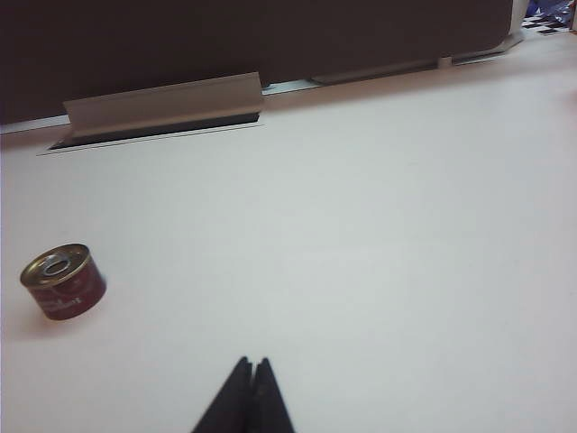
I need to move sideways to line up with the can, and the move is 17.3 cm to the left.
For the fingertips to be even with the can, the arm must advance 17.9 cm.
